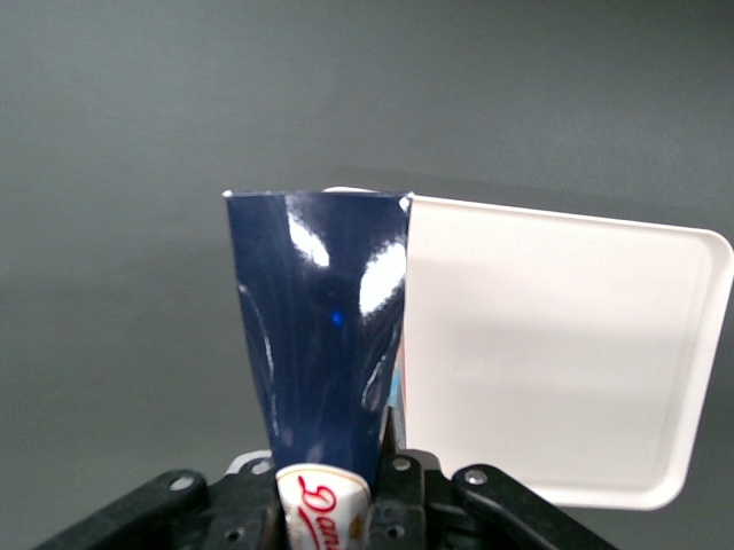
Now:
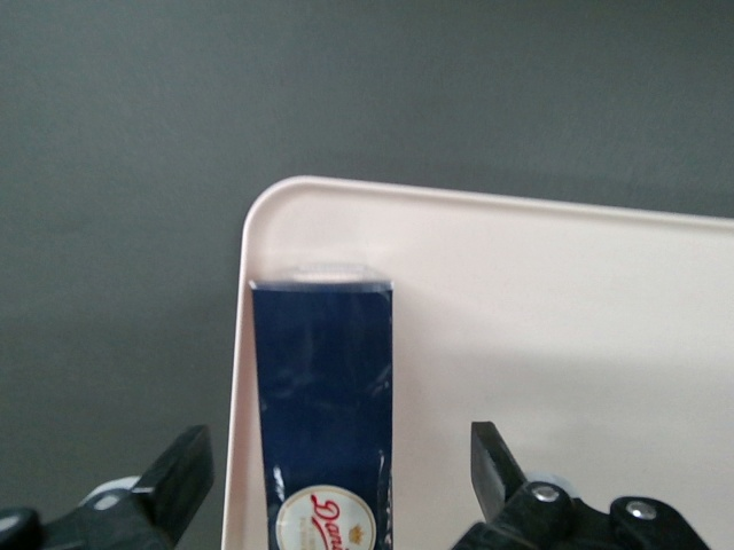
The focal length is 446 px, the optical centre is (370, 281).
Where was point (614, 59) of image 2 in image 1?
[550, 119]
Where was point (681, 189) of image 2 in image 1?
[590, 207]
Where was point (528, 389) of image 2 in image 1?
[484, 334]
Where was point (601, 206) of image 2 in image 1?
[537, 217]
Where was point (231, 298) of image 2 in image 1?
hidden
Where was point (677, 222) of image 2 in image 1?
[586, 229]
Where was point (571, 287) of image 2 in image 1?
[515, 269]
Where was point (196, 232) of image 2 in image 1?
hidden
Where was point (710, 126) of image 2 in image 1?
[610, 166]
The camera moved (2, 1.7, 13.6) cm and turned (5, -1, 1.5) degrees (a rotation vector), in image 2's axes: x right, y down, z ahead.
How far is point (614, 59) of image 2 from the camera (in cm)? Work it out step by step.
Match in image 1: (550, 119)
Lens distortion: small
Without the rotation = (550, 119) rotated by (-5, 1, -1.5) degrees = (550, 156)
Shift in y = 156 - 59 = 97 px
Pixels from centre = 156 - 281 = -125 px
Depth = (focal length * move down - pixels from centre * move ahead) / shift = (446 * 1.7 - (-125) * 13.6) / 97 = (758.2 - (-1700)) / 97 = 2458.2 / 97 = 25.3 cm
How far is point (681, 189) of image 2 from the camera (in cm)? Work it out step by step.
Match in image 1: (590, 207)
Lens distortion: small
Without the rotation = (590, 207) rotated by (-5, 1, -1.5) degrees = (596, 240)
Shift in x = 596 - 681 = -85 px
Pixels from centre = 596 - 370 = 226 px
Depth = (focal length * move right - pixels from centre * move ahead) / shift = (446 * 2 - 226 * 13.6) / (-85) = (892 - 3073.6) / (-85) = -2181.6 / (-85) = 25.7 cm
